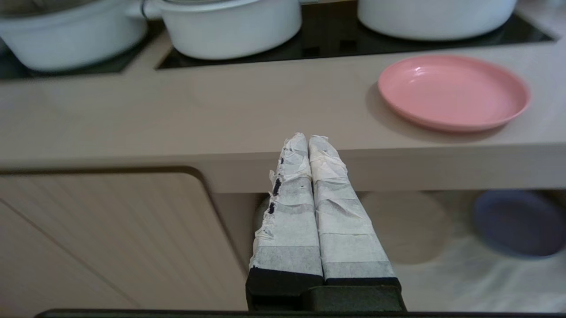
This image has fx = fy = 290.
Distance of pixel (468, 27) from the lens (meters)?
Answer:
About 0.537 m
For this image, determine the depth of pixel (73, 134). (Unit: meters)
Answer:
About 0.483 m
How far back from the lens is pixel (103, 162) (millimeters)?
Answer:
About 437 mm
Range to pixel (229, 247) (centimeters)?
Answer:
About 58.4 cm
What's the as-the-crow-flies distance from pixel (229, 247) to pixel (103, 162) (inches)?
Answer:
About 11.1 in
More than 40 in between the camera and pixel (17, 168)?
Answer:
Nope
